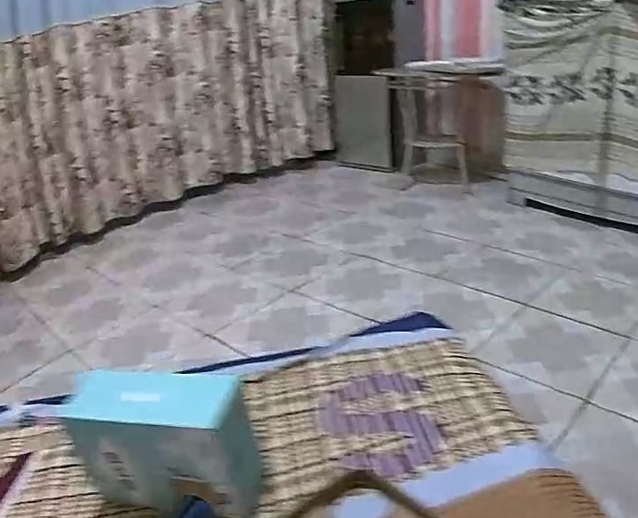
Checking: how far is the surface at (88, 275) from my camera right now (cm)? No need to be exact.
Looks like 200 cm.
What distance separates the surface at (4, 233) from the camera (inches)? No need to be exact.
80 in or so.
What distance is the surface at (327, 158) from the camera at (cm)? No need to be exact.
Roughly 315 cm.
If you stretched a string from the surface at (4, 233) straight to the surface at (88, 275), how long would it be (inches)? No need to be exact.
Somewhere around 18 in.
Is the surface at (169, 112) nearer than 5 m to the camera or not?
yes
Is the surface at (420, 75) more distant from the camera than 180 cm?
yes
